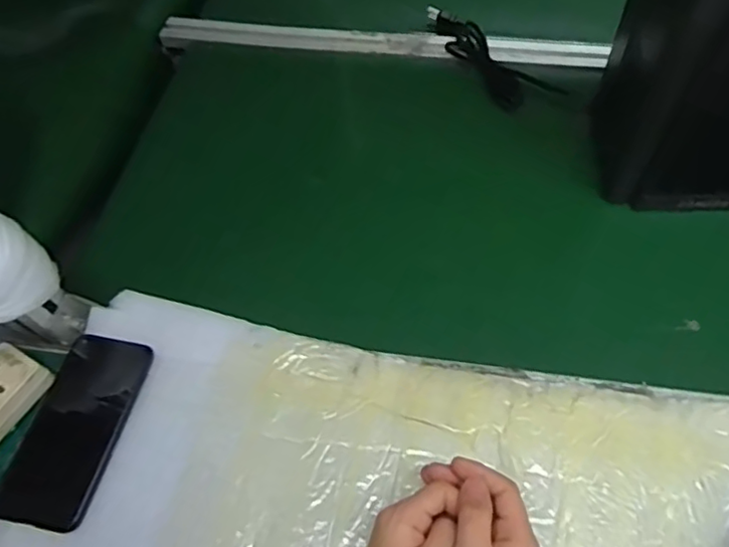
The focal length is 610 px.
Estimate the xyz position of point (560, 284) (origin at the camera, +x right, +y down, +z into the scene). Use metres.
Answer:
(0.267, 0.014, 0.800)

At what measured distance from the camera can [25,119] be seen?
82.0 cm

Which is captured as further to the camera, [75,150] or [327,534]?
[75,150]

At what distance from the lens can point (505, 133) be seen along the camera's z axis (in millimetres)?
781

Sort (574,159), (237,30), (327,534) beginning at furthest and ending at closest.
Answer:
1. (237,30)
2. (574,159)
3. (327,534)

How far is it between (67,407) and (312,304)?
30.6 centimetres

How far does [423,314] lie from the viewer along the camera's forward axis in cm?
85.0

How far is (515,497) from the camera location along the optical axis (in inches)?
16.76

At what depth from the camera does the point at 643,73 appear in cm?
50.8

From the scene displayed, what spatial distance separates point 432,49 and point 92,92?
0.46 m

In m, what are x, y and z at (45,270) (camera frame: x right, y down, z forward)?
(-0.258, -0.003, 0.529)

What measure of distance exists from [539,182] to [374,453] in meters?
0.45

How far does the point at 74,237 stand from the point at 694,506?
67.3 centimetres

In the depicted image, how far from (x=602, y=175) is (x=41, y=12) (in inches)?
30.75

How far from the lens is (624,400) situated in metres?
0.50

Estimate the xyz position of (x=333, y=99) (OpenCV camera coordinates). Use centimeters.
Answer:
(-3.5, -21.6, 74.9)

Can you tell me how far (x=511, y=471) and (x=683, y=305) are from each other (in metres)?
0.37

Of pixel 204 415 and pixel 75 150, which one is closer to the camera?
pixel 204 415

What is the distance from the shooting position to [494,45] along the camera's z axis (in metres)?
0.73

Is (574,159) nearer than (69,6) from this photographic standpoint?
Yes

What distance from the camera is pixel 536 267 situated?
2.658 ft

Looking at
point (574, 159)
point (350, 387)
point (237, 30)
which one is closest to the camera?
point (350, 387)

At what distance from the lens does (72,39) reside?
0.86 m
